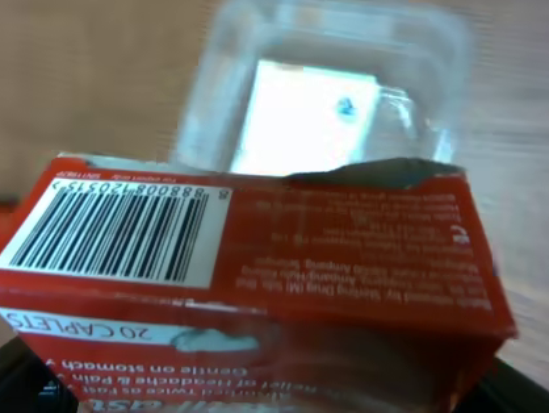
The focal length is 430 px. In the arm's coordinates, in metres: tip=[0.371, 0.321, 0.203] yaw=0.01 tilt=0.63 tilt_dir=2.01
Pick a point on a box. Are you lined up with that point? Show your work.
Box: at (206, 292)
Going straight down, the gripper lands at: (235, 331)
Error right in the image ≈ 0.009 m, ignoring height (the point only appears left of the landing spot because of the viewpoint)
Error up in the image ≈ 0.014 m
Image right, in the arm's axes = (cos(yaw), sin(yaw)) = (cos(0.01), sin(0.01)) = (1.000, 0.010)
Image up, in the arm's axes = (-sin(yaw), cos(yaw)) = (-0.010, 1.000)
Move = error right × image right + error up × image up = 0.009 × (1.000, 0.010) + 0.014 × (-0.010, 1.000) = (0.009, 0.014) m
Target = tip + move = (0.371, 0.321) + (0.009, 0.014) = (0.380, 0.335) m
Distance to move = √(0.009² + 0.014²) = 0.017 m
Lined up (within 0.02 m)? 0.017 < 0.02, so yes
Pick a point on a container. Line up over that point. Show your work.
Container: at (378, 46)
Going straight down, the gripper lands at: (235, 331)
Error right in the image ≈ 0.040 m
Error up in the image ≈ 0.157 m
Image right, in the arm's axes = (cos(yaw), sin(yaw)) = (cos(0.01), sin(0.01)) = (1.000, 0.010)
Image up, in the arm's axes = (-sin(yaw), cos(yaw)) = (-0.010, 1.000)
Move = error right × image right + error up × image up = 0.040 × (1.000, 0.010) + 0.157 × (-0.010, 1.000) = (0.038, 0.157) m
Target = tip + move = (0.371, 0.321) + (0.038, 0.157) = (0.409, 0.478) m
Distance to move = √(0.038² + 0.157²) = 0.162 m
Already lined up (within 0.02 m)? 0.162 ≥ 0.02, so no
